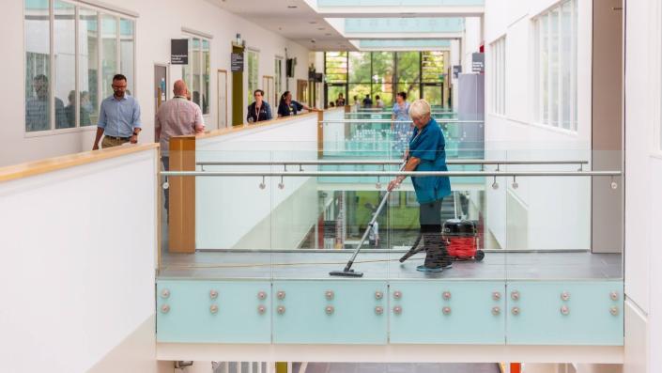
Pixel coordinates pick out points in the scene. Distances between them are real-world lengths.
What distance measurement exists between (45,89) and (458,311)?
23.5ft

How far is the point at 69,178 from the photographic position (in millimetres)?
6797

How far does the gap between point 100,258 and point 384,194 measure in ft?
9.08

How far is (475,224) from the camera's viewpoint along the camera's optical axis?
9.16 m

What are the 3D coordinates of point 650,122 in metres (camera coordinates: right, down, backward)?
(2.49, -0.50, -8.16)

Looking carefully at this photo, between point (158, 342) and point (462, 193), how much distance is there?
298 centimetres

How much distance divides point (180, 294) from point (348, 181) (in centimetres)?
180

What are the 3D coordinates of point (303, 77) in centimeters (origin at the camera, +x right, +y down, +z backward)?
(-128, -512, -4928)

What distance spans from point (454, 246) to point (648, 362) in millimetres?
1885

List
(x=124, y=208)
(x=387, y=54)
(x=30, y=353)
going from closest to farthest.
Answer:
(x=30, y=353), (x=124, y=208), (x=387, y=54)

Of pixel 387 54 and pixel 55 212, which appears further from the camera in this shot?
pixel 387 54

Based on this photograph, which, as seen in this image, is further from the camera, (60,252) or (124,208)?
(124,208)

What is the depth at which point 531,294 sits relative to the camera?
363 inches

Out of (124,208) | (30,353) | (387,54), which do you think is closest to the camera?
(30,353)

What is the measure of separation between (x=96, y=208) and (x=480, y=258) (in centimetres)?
355

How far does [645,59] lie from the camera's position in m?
8.23

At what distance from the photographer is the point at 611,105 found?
37.2 ft

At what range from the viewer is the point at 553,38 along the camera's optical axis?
647 inches

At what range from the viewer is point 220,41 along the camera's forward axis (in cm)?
2625

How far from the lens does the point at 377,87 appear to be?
233ft

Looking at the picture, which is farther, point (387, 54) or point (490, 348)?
point (387, 54)

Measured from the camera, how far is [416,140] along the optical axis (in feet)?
30.5

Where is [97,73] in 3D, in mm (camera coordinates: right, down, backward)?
(-3614, -1742, -16203)
